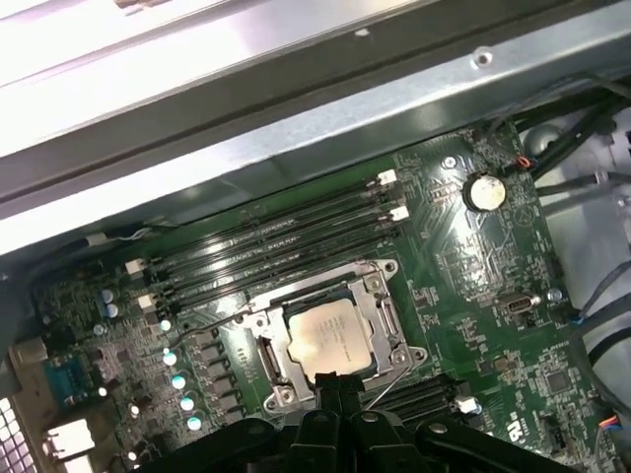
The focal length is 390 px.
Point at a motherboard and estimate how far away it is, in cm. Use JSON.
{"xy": [406, 268], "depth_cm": 23.5}
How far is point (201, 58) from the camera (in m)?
0.247
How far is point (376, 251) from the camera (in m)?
0.234
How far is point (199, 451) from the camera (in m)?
0.097
